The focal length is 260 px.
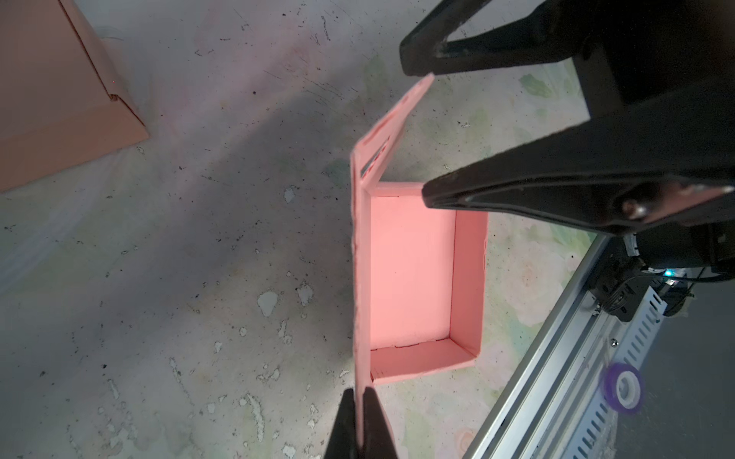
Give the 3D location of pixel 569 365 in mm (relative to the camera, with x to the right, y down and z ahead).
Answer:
(255, 128, 309)

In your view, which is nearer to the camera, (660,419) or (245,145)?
(245,145)

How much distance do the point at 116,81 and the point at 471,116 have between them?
0.364 m

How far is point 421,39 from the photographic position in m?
0.100

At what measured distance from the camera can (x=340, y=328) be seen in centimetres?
25.8

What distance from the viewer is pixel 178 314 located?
23.0 centimetres

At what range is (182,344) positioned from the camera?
22.8cm

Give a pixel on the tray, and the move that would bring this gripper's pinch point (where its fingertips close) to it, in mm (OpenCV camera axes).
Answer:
(412, 270), offset (55, -32, 163)

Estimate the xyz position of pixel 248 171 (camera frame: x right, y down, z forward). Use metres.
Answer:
(-0.110, -0.073, 0.257)

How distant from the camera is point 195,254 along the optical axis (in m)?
0.238

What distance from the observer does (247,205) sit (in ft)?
0.831

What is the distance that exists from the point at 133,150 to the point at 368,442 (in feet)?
0.990

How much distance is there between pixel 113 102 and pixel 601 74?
0.309 metres

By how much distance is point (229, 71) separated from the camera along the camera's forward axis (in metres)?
0.266

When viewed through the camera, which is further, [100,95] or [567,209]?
[100,95]

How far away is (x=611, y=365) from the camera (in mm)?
318

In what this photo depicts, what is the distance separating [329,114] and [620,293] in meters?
0.407

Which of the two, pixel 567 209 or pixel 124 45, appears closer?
pixel 567 209

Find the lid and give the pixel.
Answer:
[359, 278]
